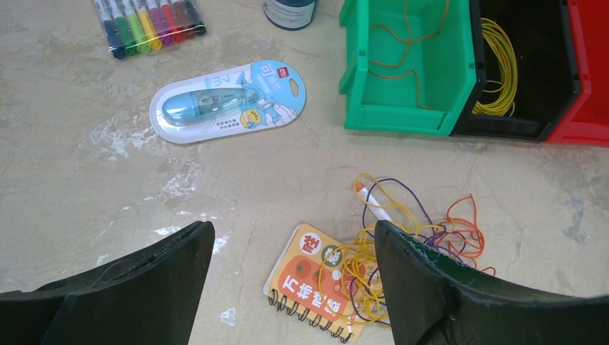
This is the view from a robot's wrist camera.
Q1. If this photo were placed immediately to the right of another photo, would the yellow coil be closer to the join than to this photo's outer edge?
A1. No.

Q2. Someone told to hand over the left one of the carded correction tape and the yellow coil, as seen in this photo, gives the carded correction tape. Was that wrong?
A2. No.

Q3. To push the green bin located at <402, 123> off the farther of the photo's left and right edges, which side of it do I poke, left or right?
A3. Right.

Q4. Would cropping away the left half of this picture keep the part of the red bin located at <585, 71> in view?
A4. Yes.

